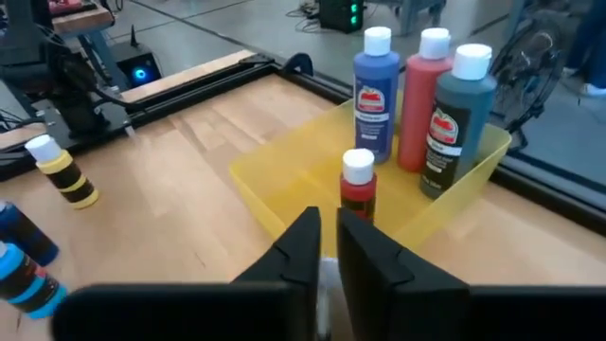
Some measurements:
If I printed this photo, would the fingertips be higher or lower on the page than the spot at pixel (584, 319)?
In the photo, the fingertips appear higher than the spot at pixel (584, 319).
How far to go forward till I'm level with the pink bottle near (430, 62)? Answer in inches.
Something like 8.9 in.
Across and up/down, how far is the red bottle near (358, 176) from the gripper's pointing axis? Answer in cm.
Shift 3.8 cm right and 4.6 cm down.
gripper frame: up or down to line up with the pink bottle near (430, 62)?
Move the gripper up.
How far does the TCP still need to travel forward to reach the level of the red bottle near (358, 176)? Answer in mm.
Roughly 153 mm ahead of the tips.
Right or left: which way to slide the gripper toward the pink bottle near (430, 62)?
I'd say right.
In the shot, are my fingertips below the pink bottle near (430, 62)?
Yes.
